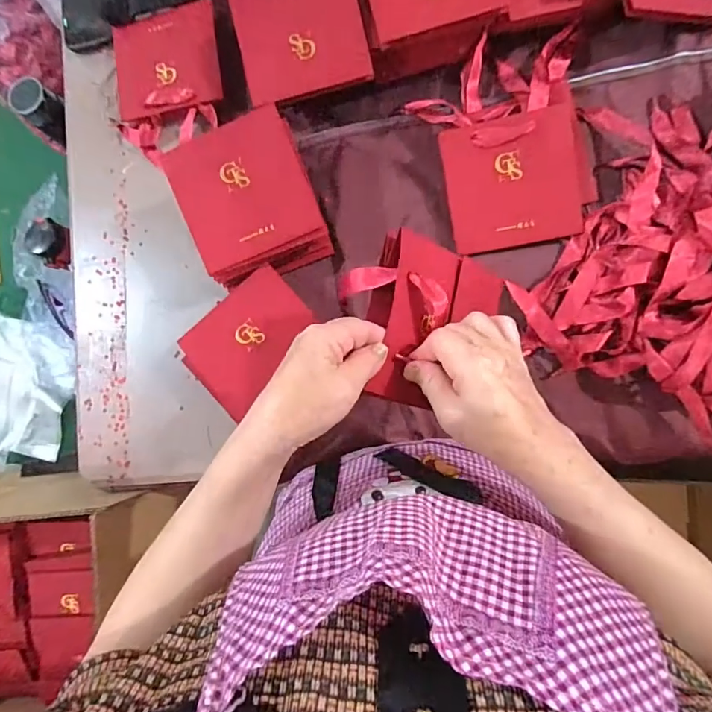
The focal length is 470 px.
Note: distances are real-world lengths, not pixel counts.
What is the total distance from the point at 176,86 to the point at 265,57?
0.461ft

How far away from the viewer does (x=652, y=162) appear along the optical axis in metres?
0.49

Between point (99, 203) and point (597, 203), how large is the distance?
62.2 cm

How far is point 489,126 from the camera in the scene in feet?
1.68

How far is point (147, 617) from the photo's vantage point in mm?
326

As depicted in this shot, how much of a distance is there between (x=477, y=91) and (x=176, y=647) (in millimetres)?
603

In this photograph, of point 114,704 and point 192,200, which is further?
point 192,200

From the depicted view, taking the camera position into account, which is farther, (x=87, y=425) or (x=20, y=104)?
(x=20, y=104)

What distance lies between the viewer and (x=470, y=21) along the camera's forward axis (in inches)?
19.92

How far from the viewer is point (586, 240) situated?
1.712 feet

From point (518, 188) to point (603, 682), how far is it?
1.531 feet

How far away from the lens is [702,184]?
1.613 ft

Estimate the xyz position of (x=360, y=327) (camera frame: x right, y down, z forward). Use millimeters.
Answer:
(3, -21, 341)

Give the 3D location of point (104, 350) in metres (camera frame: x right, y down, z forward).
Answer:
(-0.328, -0.008, 0.601)

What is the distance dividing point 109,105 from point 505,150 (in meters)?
0.52

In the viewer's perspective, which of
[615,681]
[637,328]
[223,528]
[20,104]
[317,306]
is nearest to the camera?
[615,681]

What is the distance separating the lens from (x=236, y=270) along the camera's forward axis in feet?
1.70

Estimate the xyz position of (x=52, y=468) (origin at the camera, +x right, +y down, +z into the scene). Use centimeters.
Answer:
(-59.6, 22.1, 91.1)

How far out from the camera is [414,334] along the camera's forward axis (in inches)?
14.87

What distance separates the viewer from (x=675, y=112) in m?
0.52

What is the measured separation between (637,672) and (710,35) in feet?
2.18

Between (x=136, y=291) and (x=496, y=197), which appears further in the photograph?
(x=136, y=291)

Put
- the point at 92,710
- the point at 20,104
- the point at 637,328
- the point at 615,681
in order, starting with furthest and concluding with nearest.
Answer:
the point at 20,104, the point at 637,328, the point at 92,710, the point at 615,681
